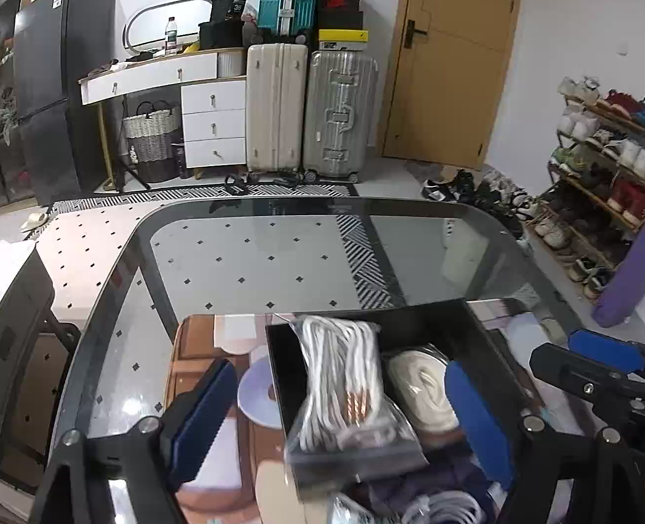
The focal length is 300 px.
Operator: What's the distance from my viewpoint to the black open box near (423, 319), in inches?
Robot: 9.8 in
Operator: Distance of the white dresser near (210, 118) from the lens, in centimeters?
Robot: 138.9 cm
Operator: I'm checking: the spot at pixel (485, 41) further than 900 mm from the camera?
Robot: Yep
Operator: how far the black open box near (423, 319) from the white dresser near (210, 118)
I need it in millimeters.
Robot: 1548 mm
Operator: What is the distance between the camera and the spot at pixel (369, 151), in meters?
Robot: 2.088 m
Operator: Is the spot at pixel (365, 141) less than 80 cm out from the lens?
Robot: Nope
